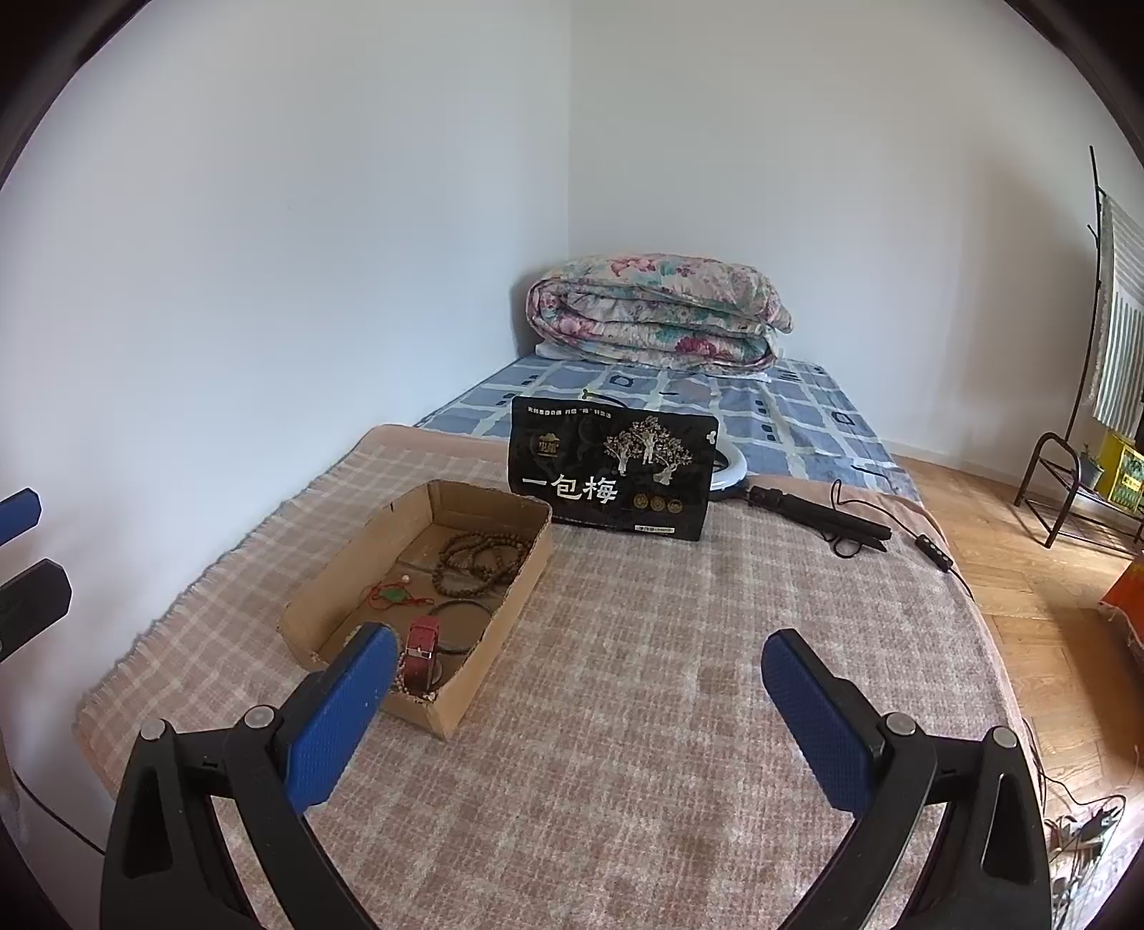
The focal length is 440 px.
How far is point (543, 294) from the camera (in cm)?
115.4
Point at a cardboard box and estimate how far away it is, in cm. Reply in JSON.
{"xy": [402, 537], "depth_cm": 47.5}
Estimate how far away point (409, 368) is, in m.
0.816
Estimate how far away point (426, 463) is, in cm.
67.1
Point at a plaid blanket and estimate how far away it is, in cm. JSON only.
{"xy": [621, 776], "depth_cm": 27.2}
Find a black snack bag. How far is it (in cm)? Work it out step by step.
Position in the image: (609, 466)
Opposite edges: (509, 455), (710, 479)
Span in the image = √((710 − 509)² + (479 − 455)²) = 202 px
Real span ≈ 23.5 cm
Depth = focal length × real span ÷ span in the image = 440 × 23.5 ÷ 202 = 51.2 cm
